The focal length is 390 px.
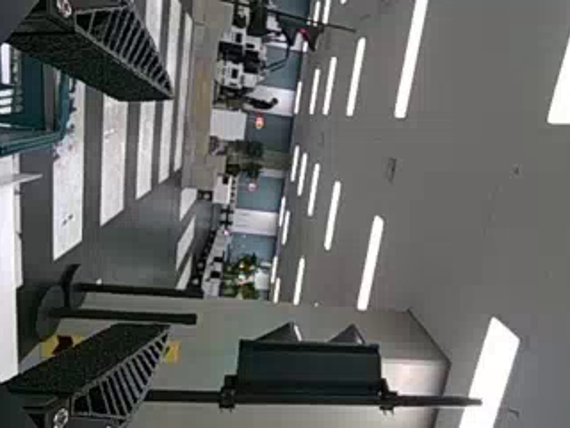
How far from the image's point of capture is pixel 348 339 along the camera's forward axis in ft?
6.836

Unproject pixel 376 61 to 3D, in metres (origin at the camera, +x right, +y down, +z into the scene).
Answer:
(1.326, -2.197, 5.446)

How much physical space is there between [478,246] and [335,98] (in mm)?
6004

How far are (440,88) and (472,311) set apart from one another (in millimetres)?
1978

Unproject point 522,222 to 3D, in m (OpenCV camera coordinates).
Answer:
(1.375, 0.047, 2.116)

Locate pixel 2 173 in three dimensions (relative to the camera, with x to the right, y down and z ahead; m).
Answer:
(-0.426, -0.061, 0.619)

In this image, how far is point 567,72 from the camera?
6.185 feet

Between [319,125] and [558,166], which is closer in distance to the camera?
[558,166]

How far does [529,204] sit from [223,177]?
869.8 centimetres

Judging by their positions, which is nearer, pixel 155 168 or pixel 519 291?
pixel 519 291

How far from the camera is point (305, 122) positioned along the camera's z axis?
1175.0 cm

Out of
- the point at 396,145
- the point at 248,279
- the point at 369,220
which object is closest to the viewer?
the point at 396,145

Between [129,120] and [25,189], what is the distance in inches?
64.40

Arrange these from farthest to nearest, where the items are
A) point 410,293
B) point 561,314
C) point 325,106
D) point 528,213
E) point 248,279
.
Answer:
point 248,279 → point 325,106 → point 410,293 → point 528,213 → point 561,314

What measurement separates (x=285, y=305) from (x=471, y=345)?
149.1 cm

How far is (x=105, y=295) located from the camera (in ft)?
10.573

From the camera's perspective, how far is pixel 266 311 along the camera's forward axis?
3222 millimetres

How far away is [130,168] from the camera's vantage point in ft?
12.639

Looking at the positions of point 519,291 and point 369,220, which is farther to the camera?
point 369,220

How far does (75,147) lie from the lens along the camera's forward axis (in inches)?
103.25

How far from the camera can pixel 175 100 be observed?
215.51 inches

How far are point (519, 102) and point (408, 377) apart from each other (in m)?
2.007

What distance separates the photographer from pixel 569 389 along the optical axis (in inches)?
66.16
